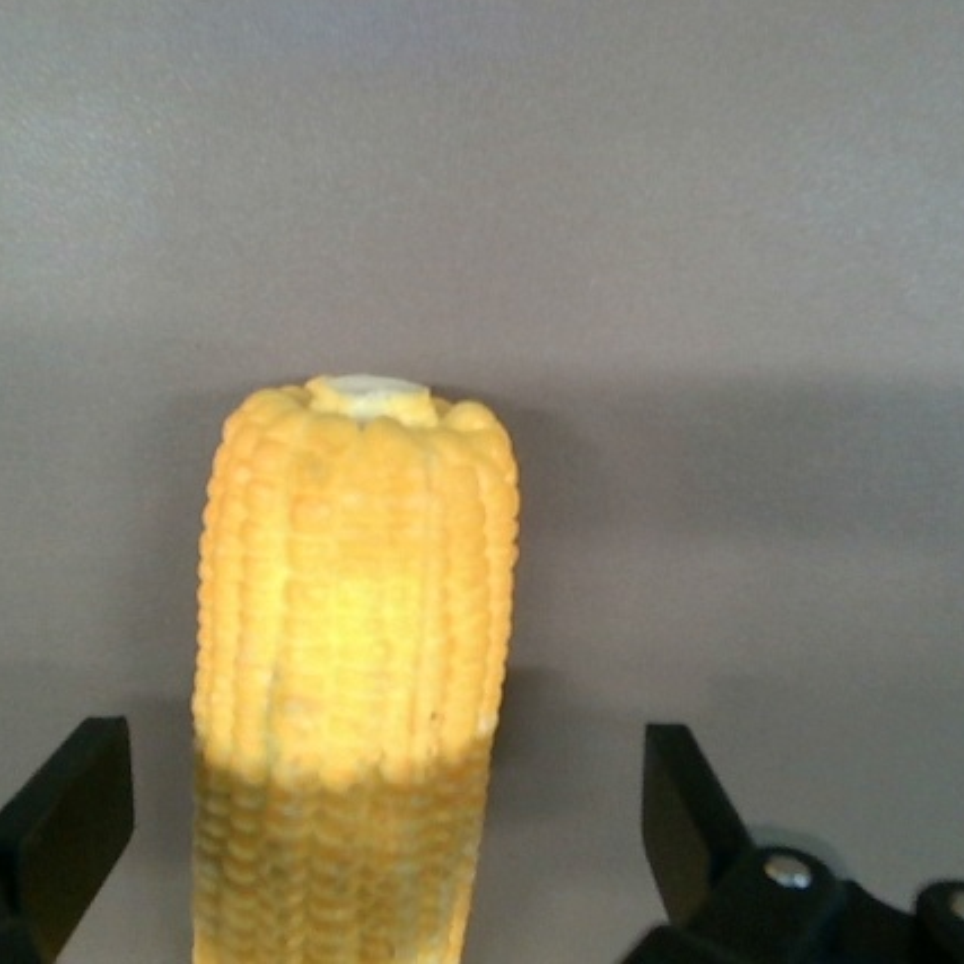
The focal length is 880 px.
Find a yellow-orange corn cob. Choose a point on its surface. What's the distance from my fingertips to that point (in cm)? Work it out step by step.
Where the fingertips would meet: at (395, 743), depth ~ 16.4 cm
Yellow-orange corn cob: at (351, 651), depth ~ 12.3 cm
Ahead = object depth - fingertip depth = 12.3 - 16.4 = -4.1 cm
Right of the fingertips ~ -0.4 cm
Down from the fingertips ~ -2.8 cm
Distance = sqrt(ahead**2 + right**2 + down**2) = sqrt((-4.1)**2 + (-0.4)**2 + (-2.8)**2) = 5.0 cm
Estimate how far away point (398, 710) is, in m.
0.126
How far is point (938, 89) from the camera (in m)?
0.153
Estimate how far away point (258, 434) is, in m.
0.128
